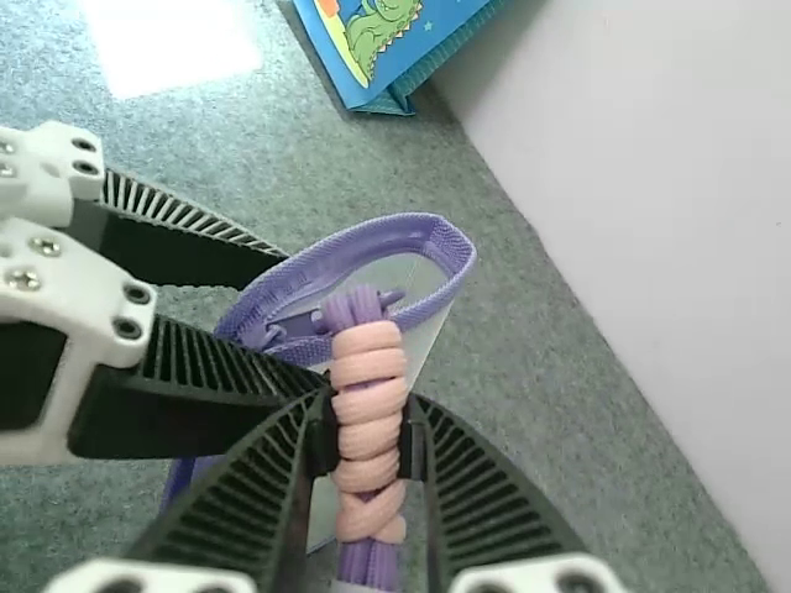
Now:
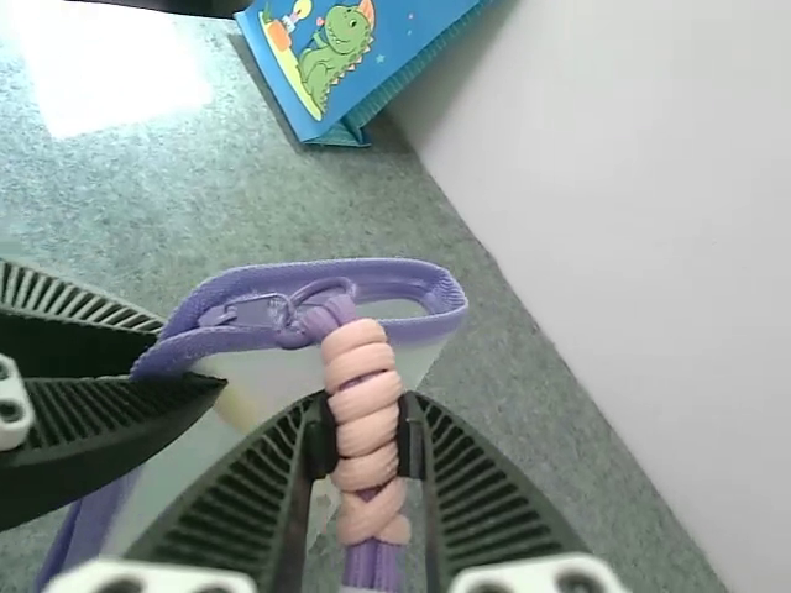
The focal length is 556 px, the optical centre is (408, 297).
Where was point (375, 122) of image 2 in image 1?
[420, 91]
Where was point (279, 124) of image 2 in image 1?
[327, 90]
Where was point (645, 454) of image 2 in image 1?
[682, 430]
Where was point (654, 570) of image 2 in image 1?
[686, 543]
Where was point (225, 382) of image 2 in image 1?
moved
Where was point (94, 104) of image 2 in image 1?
[151, 66]
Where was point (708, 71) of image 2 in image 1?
[769, 42]
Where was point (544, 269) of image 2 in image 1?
[587, 243]
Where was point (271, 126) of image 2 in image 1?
[318, 93]
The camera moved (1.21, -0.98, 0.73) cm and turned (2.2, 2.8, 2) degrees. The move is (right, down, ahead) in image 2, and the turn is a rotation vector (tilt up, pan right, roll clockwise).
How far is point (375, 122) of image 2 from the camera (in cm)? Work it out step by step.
In image 1: (420, 91)
Lens distortion: small
Without the rotation = (420, 91) rotated by (-2.2, -2.8, -2) degrees = (386, 115)
Parallax in x = 386 - 375 = 11 px
Pixels from centre = 386 - 408 = -22 px
Depth = (focal length * move right - pixels from centre * move ahead) / parallax = (556 * 1.21 - (-22) * 0.73) / 11 = (672.76 - (-16.06)) / 11 = 688.82 / 11 = 62.6 cm
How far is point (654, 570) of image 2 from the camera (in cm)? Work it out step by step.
In image 1: (686, 543)
Lens distortion: small
Without the rotation = (686, 543) rotated by (-2.2, -2.8, -2) degrees = (666, 553)
Parallax in y = 553 - 570 = -17 px
Pixels from centre = 553 - 297 = 256 px
Depth = (focal length * move down - pixels from centre * move ahead) / parallax = (556 * (-0.98) - 256 * 0.73) / (-17) = (-544.88 - 186.88) / (-17) = -731.76 / (-17) = 43.0 cm
